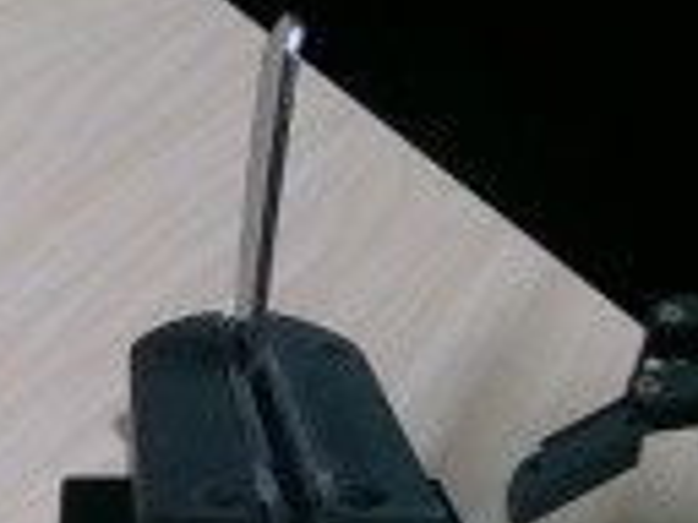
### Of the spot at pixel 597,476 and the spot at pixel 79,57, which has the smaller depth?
That would be the spot at pixel 597,476.

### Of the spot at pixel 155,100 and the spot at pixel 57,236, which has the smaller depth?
That would be the spot at pixel 57,236.

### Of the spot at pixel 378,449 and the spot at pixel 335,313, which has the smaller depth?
That would be the spot at pixel 378,449.

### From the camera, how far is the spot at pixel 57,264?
Roughly 0.344 meters.

